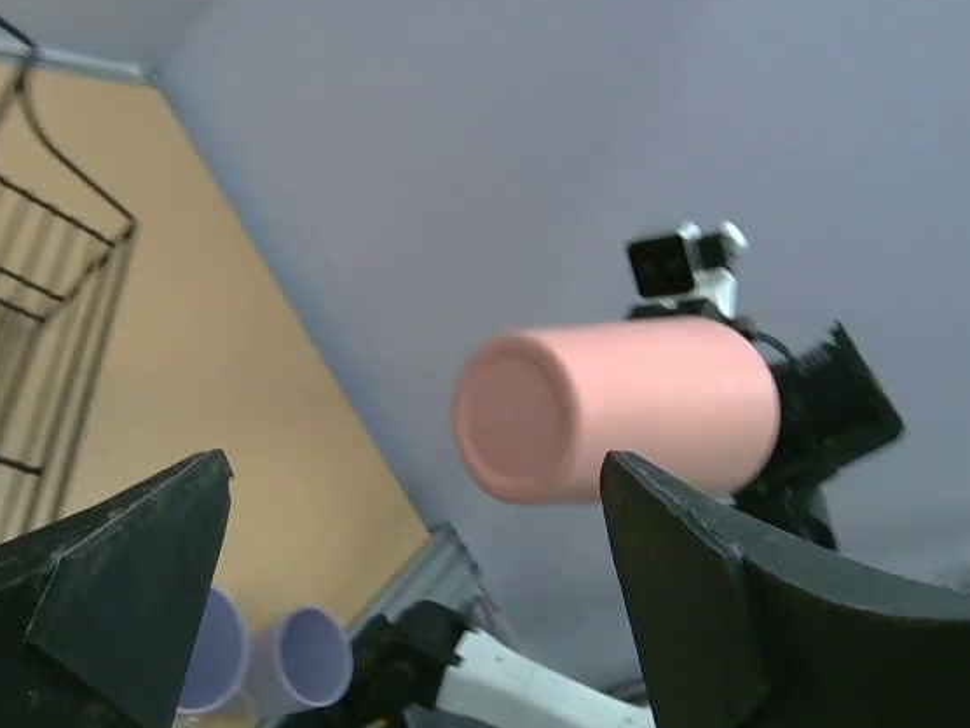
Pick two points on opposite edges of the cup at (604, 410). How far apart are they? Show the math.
Real size ~ 14.6 cm
Opposite edges: (452, 419), (779, 401)
Size in the image = sqrt((779 - 452)**2 + (419 - 401)**2) = 327 px
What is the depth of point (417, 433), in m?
0.927
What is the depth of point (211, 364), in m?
0.759
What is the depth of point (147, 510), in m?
0.110
